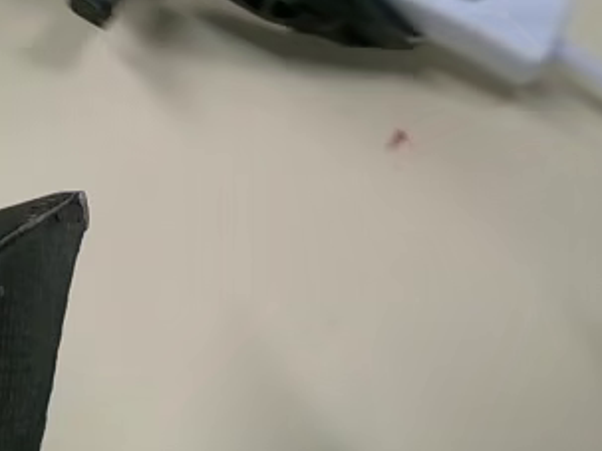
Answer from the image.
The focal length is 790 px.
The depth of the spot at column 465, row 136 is 21.0 centimeters.
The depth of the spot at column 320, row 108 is 21.8 centimeters.
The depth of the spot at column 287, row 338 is 18.9 centimeters.
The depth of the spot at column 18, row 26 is 24.3 centimeters.
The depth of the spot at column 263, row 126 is 21.8 centimeters.
